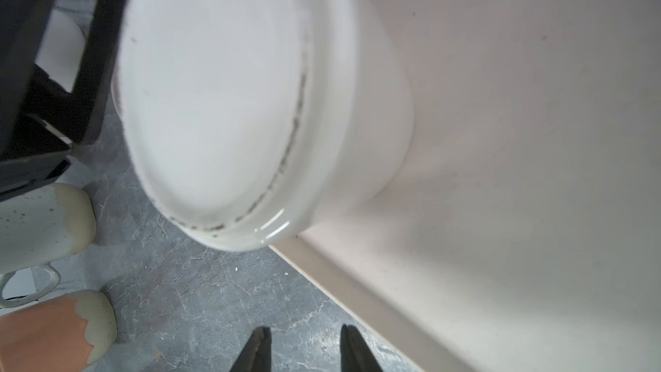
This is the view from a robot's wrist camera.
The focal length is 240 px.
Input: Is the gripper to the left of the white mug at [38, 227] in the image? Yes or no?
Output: No
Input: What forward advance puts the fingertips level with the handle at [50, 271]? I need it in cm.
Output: 16.3 centimetres
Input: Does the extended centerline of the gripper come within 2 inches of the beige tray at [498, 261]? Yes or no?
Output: No
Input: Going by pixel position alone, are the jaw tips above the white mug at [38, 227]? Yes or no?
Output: No
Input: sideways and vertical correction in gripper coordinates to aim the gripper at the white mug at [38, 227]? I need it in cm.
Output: 28.1 centimetres left, 5.3 centimetres down
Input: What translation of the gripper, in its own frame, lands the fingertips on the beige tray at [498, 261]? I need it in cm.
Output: 7.9 centimetres right, 2.3 centimetres up, 1.4 centimetres forward
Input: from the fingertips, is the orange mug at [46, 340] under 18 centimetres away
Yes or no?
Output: No
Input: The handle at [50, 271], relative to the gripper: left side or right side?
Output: Left
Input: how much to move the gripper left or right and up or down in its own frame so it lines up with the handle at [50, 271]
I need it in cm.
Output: 29.9 centimetres left, 11.3 centimetres down
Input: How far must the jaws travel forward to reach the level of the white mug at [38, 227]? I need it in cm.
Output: 16.0 centimetres
